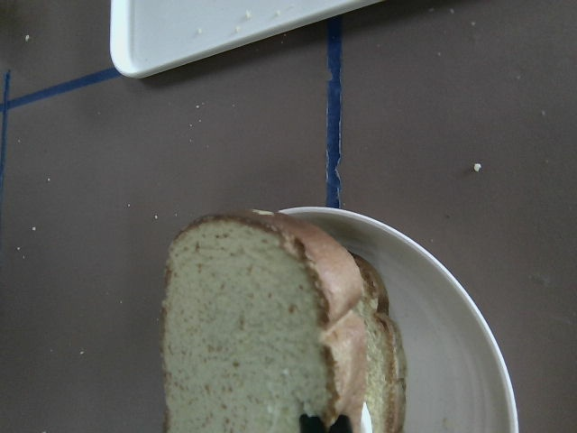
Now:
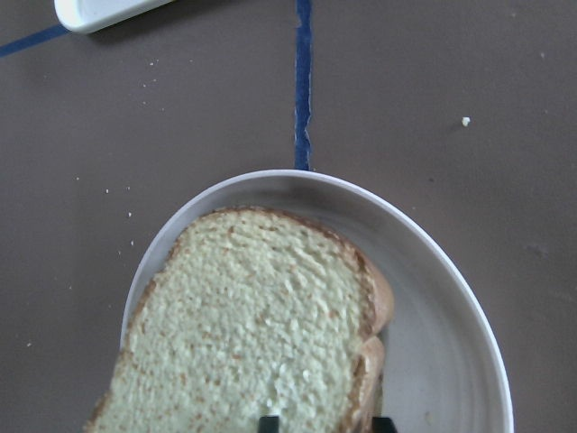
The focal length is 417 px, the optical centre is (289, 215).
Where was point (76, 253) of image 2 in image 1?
[126, 272]
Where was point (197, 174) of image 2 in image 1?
[239, 205]
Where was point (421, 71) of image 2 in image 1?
[438, 122]
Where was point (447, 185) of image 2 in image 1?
[461, 221]
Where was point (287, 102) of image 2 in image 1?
[319, 145]
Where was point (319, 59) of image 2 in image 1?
[348, 109]
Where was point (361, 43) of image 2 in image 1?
[386, 96]
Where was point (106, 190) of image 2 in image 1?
[155, 216]
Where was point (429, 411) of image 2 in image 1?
[447, 418]
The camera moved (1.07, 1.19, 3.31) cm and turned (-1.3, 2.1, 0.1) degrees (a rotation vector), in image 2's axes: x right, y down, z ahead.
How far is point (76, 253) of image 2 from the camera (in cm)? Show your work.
In image 1: (126, 272)
Lens distortion: small
Corrected for the turn = (126, 272) rotated by (1.3, -2.1, -0.1) degrees = (109, 263)
Parallax in x = 109 - 76 = 33 px
Pixels from centre = 109 - 289 = -180 px
Depth = (focal length * move right - pixels from centre * move ahead) / parallax = (417 * 1.07 - (-180) * 3.31) / 33 = (446.19 - (-595.8)) / 33 = 1041.99 / 33 = 31.6 cm
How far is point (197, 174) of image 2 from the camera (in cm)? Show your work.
In image 1: (239, 205)
Lens distortion: small
Corrected for the turn = (239, 205) rotated by (1.3, -2.1, -0.1) degrees = (223, 196)
Parallax in x = 223 - 197 = 26 px
Pixels from centre = 223 - 289 = -66 px
Depth = (focal length * move right - pixels from centre * move ahead) / parallax = (417 * 1.07 - (-66) * 3.31) / 26 = (446.19 - (-218.46)) / 26 = 664.65 / 26 = 25.6 cm
